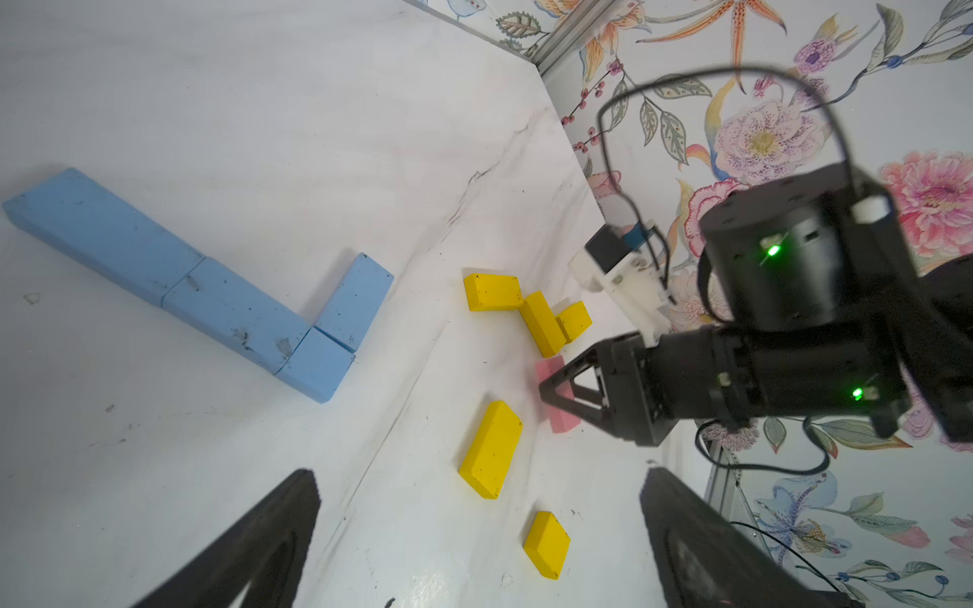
### Q: Based on the wrist camera image, which vertical direction must the end effector shift to point directly at the blue blocks at (169,279)?
Up in the wrist-cam view.

### In this wrist-cam shot, is the blue blocks at (169,279) on the left or the right side of the fingers?
The answer is left.

### How far must I translate sideways so my jaws align with the yellow blocks at (490,448)?
Roughly 0.006 metres right for the yellow blocks at (490,448).

### how far ahead along the gripper direction is the blue blocks at (169,279)
I'd say 0.085 metres.

